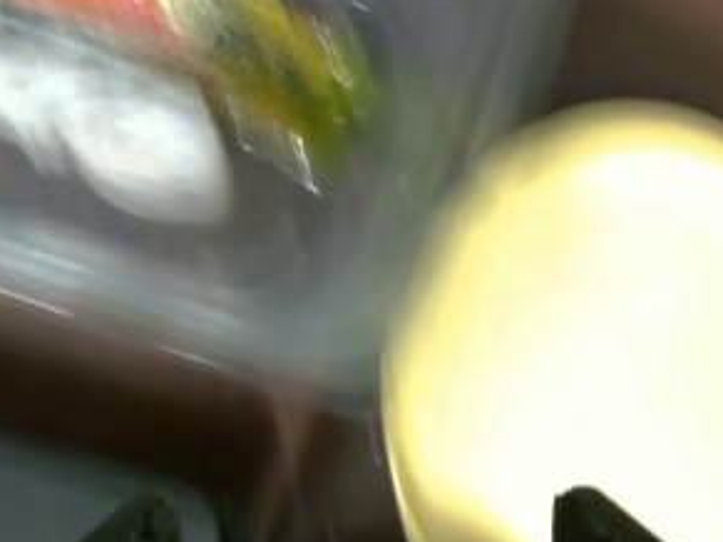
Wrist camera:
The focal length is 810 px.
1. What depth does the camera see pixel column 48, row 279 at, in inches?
~9.5 in
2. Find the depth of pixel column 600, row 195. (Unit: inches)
~11.1 in
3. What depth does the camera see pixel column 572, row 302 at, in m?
~0.283 m
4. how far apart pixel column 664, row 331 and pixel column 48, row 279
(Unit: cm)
~21.0 cm
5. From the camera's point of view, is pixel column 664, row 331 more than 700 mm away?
No
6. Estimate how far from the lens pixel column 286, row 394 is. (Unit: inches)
~10.2 in
